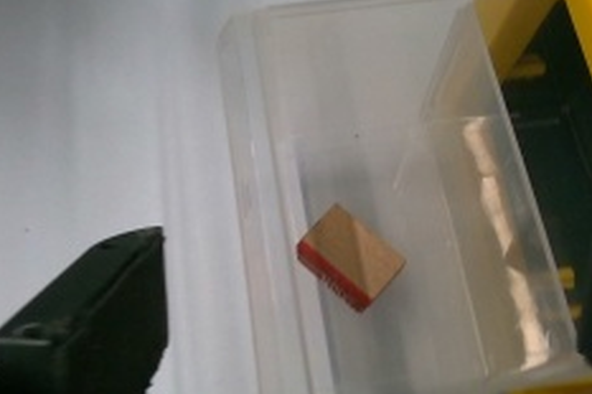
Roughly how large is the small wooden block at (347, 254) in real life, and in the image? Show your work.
Physical span ≈ 3.3 cm
Endpoints: (315, 227), (382, 285)
Span in pixels = √((382 - 315)² + (285 - 227)²) = 89 px
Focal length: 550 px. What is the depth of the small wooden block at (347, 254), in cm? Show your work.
Distance from the camera = focal length × physical span / span in pixels = 550 × 3.3 / 89 = 20.4 cm
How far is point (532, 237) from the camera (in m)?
0.15
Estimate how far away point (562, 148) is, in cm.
23.7
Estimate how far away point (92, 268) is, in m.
0.08
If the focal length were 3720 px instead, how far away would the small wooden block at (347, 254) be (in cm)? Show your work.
Distance from the camera = focal length × physical span / span in pixels = 3720 × 3.3 / 89 = 137.9 cm
